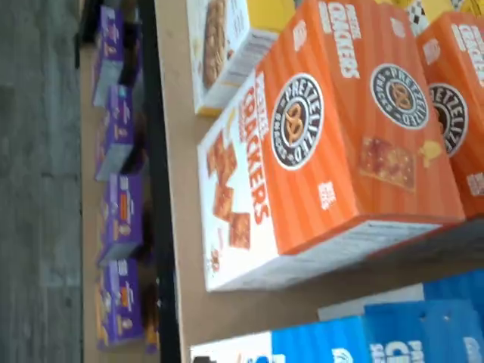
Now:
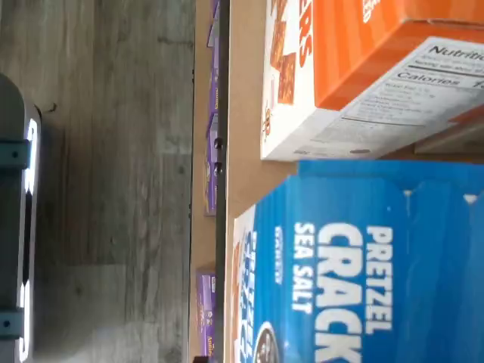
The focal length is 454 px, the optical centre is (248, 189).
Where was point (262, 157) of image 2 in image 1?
[208, 288]
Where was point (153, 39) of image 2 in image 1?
[36, 174]
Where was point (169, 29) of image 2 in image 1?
[52, 164]
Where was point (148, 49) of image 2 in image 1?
[31, 183]
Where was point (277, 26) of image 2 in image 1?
[221, 188]
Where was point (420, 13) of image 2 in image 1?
[365, 211]
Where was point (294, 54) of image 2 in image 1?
[247, 213]
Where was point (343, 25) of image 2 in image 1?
[302, 205]
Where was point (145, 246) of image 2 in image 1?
out of view
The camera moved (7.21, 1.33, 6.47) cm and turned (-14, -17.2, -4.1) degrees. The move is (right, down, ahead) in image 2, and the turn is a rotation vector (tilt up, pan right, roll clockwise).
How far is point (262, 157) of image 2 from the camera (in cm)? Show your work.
Same point in image 1: (208, 288)
Lens distortion: small
With the camera's turn undone = (208, 288) rotated by (14, 17.2, 4.1) degrees = (343, 177)
Parallax in x = 343 - 262 = 81 px
Pixels from centre = 343 - 248 = 95 px
Depth = (focal length * move right - pixels from centre * move ahead) / parallax = (454 * 7.21 - 95 * 6.47) / 81 = (3273.34 - 614.65) / 81 = 2658.69 / 81 = 32.8 cm
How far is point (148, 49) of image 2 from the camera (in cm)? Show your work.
Same point in image 1: (31, 183)
Lens distortion: small
With the camera's turn undone = (31, 183) rotated by (14, 17.2, 4.1) degrees = (182, 64)
Parallax in x = 182 - 148 = 34 px
Pixels from centre = 182 - 248 = -66 px
Depth = (focal length * move right - pixels from centre * move ahead) / parallax = (454 * 7.21 - (-66) * 6.47) / 34 = (3273.34 - (-427.02)) / 34 = 3700.36 / 34 = 108.8 cm
